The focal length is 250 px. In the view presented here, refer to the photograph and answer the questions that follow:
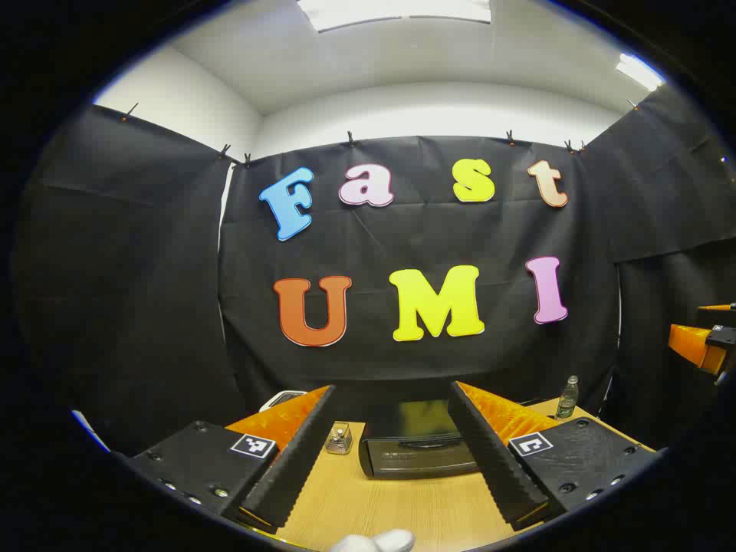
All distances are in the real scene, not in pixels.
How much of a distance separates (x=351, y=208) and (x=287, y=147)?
23.36 inches

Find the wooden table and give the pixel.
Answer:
(399, 510)

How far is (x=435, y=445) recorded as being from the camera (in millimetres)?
340

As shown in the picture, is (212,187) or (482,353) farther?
(212,187)

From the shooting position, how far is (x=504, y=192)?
2.774ft

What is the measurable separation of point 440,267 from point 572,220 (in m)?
0.640

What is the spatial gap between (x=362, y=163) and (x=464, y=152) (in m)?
0.457

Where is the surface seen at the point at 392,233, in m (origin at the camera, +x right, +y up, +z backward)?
(0.090, 0.178, -0.885)

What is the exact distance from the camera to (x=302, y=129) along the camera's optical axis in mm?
1156

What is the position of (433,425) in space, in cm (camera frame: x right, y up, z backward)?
(12.9, -36.1, -41.4)

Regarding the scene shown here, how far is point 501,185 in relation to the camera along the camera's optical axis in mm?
851

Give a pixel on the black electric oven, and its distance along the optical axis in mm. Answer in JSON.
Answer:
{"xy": [418, 445], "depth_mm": 349}

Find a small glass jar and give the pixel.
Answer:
(338, 439)

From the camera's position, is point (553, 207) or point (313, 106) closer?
point (553, 207)

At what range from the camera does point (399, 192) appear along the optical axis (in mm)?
907

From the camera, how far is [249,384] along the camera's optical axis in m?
0.836

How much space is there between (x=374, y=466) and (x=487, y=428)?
1.548ft

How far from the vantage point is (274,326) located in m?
0.859

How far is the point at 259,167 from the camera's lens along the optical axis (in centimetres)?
100.7

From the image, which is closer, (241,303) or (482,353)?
(482,353)
